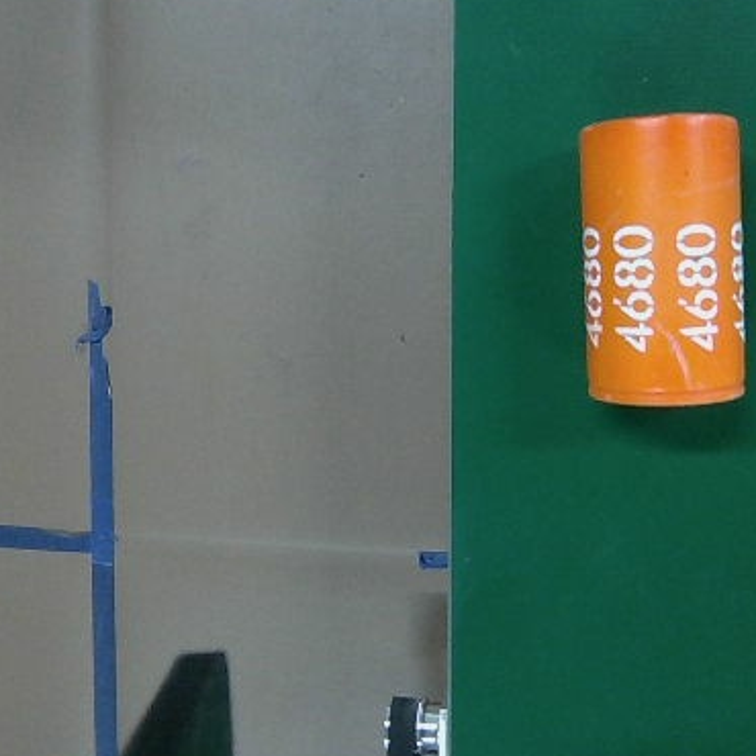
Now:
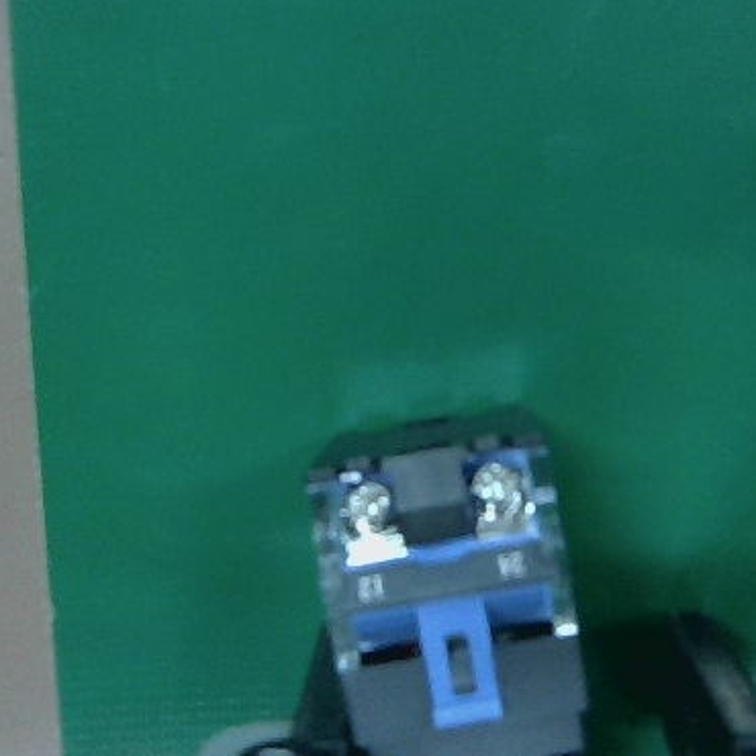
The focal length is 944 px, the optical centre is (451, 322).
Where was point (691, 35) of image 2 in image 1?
[755, 106]
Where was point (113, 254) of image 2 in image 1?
[495, 204]
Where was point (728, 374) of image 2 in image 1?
out of view
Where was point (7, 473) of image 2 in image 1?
[352, 359]
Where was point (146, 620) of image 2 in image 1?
[500, 378]
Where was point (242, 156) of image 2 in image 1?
[556, 159]
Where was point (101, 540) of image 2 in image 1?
[480, 339]
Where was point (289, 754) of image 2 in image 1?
on the gripper
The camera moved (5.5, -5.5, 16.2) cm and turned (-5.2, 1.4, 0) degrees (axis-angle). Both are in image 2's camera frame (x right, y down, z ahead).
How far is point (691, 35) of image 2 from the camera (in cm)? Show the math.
In image 1: (755, 106)
Lens distortion: small
Without the rotation = (755, 106) rotated by (5.2, -1.4, 0) degrees = (737, 16)
Disparity in x = 737 - 691 = 46 px
Pixels from centre = 737 - 451 = 286 px
Depth = (focal length * move right - pixels from centre * move ahead) / disparity = (944 * 5.5 - 286 * 16.2) / 46 = (5192 - 4633.2) / 46 = 558.8 / 46 = 12.1 cm
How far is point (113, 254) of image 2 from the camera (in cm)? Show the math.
In image 1: (495, 204)
Lens distortion: small
Without the rotation = (495, 204) rotated by (5.2, -1.4, 0) degrees = (472, 116)
Disparity in x = 472 - 113 = 359 px
Pixels from centre = 472 - 451 = 21 px
Depth = (focal length * move right - pixels from centre * move ahead) / disparity = (944 * 5.5 - 21 * 16.2) / 359 = (5192 - 340.2) / 359 = 4851.8 / 359 = 13.5 cm
